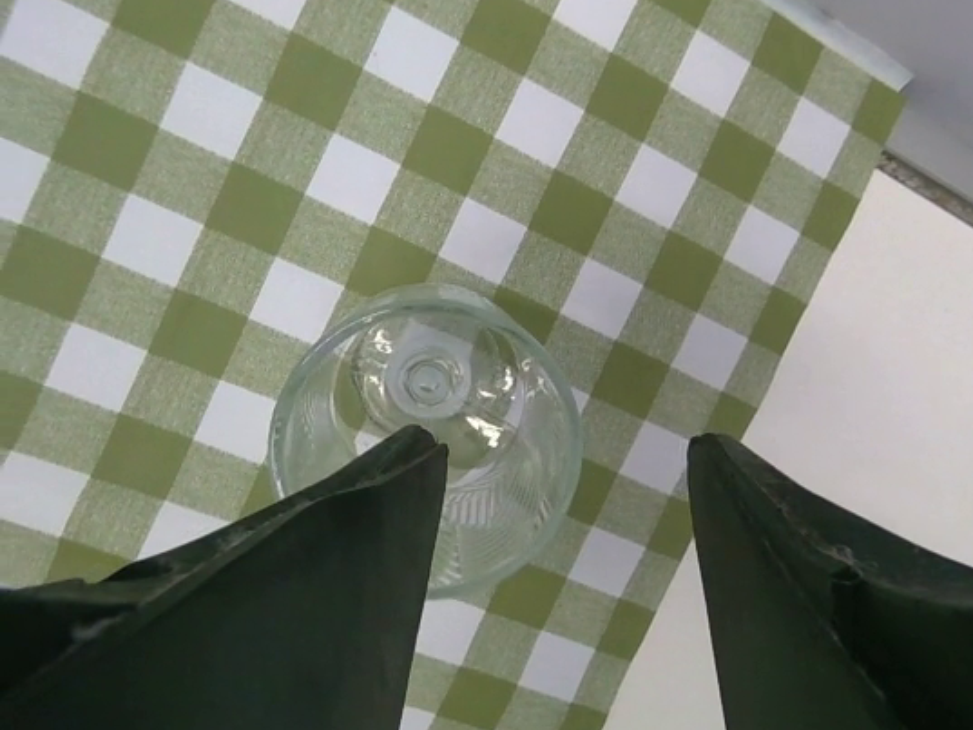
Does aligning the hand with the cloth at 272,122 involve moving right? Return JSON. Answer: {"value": false}
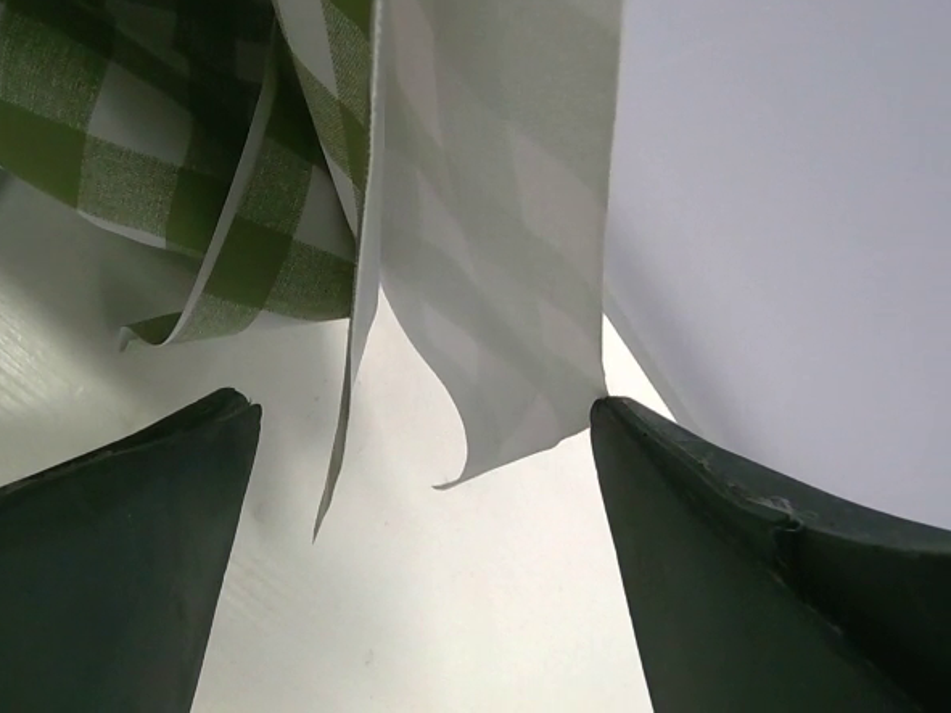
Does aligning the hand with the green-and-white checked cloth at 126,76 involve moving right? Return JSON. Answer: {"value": false}
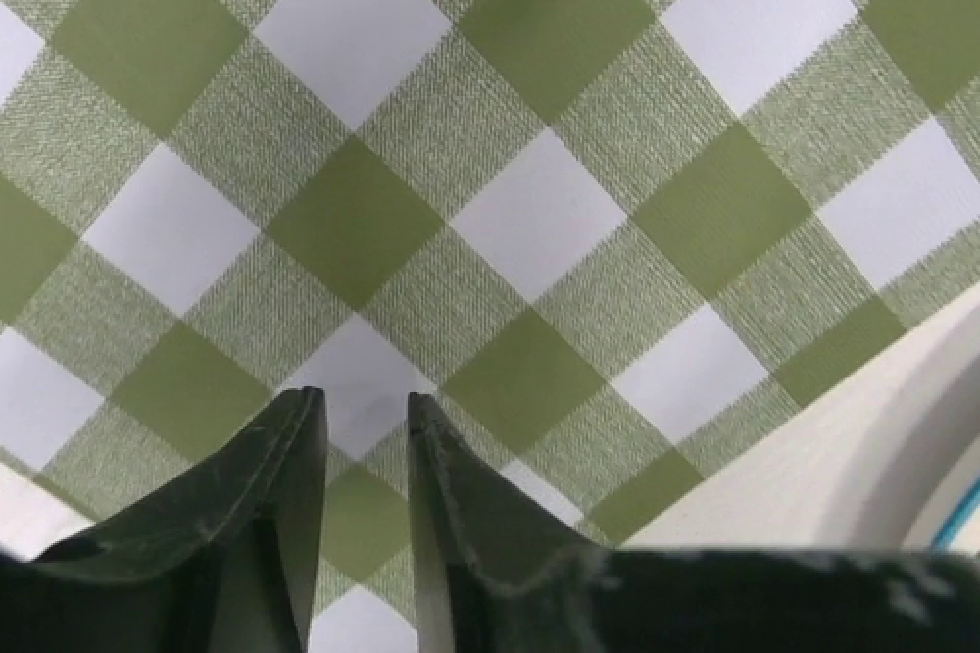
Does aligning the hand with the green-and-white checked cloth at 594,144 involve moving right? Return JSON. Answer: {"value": true}
